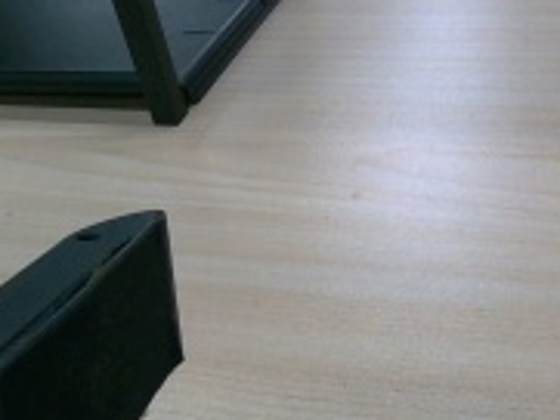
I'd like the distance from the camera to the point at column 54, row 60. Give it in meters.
0.309 meters
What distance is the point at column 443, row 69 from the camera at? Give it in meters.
0.272 meters
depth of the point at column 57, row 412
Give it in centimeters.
7.1 centimeters
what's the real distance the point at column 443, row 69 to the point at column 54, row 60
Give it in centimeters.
16.6 centimeters
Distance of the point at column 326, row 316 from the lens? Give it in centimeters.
17.6 centimeters
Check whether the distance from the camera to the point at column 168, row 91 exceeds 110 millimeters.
Yes
